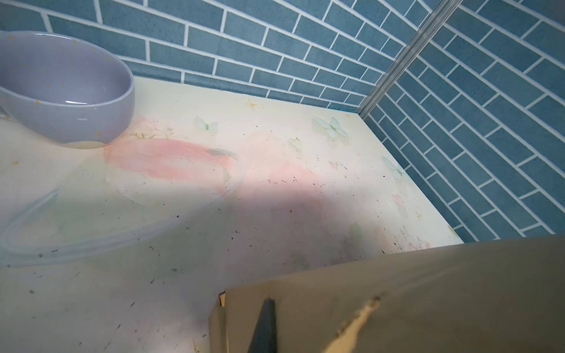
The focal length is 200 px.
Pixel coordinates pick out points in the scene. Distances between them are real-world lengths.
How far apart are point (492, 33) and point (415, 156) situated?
31.9 centimetres

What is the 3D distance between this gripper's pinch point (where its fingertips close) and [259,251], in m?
0.18

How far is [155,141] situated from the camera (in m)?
0.30

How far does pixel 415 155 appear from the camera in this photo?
26.18 inches

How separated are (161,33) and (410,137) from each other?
743 mm

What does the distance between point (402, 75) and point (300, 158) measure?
547mm

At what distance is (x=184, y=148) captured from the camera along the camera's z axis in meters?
0.32

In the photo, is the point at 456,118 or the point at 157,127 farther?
the point at 456,118

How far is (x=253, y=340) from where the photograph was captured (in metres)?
0.07

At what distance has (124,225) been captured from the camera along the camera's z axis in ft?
0.72

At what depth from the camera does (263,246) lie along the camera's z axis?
10.92 inches

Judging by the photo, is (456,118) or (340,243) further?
(456,118)

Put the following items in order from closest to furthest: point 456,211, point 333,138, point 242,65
point 242,65 → point 333,138 → point 456,211

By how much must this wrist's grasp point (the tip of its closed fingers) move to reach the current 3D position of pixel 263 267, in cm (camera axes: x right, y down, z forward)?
(-1.5, 4.1, 16.7)

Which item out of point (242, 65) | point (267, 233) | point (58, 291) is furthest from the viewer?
point (242, 65)

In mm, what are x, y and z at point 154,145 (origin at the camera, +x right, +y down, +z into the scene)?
(-180, -67, 295)

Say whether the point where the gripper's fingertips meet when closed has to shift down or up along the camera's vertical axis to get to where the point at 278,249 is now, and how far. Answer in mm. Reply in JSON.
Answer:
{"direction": "down", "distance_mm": 25}

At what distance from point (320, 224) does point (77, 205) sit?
32.4 cm

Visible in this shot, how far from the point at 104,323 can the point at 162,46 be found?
42.1 centimetres

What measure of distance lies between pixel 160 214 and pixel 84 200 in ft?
0.25

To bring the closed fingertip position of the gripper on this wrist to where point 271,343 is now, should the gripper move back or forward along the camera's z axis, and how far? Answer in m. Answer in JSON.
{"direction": "back", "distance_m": 0.026}

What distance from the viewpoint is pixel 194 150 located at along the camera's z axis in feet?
1.05

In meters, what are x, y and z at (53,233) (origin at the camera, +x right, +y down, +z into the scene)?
(-0.216, 0.036, 0.193)

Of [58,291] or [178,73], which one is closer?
[58,291]

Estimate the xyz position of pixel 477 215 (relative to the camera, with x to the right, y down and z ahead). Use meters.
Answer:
(0.569, 0.057, 0.553)

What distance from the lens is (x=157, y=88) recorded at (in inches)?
14.40

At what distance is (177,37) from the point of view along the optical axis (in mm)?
372
